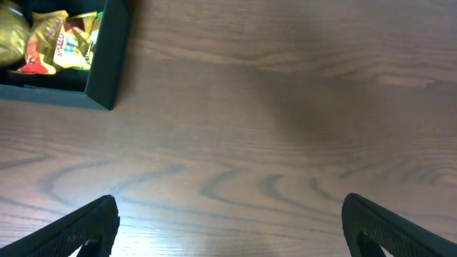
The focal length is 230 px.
Q: how far from the container @ <108, 57> are the gripper tips right now
Answer in mm. Answer in JSON.
A: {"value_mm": 327}
